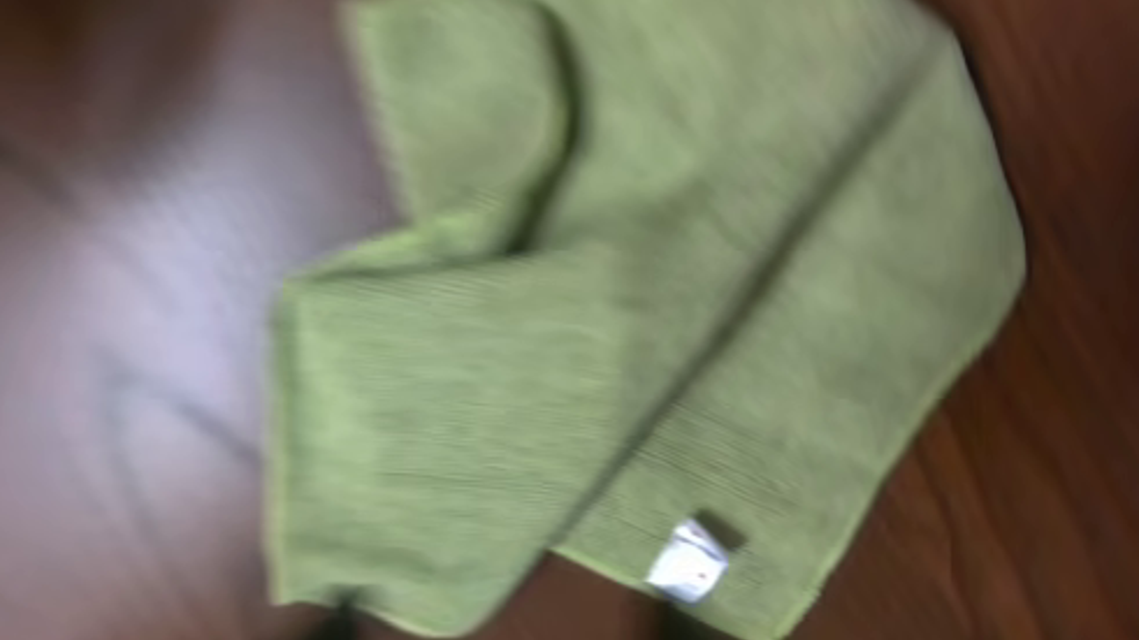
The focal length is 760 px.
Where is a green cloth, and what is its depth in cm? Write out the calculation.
Pixel: (683, 297)
Edges: (292, 280), (1006, 309)
Apparent size = sqrt((1006 - 292)**2 + (309 - 280)**2) = 715 px
Actual size ~ 24.6 cm
Depth = focal length * actual size / apparent size = 760 * 24.6 / 715 = 26.1 cm
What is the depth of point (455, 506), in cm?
28.6
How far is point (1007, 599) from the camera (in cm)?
27.3
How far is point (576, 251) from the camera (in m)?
0.259
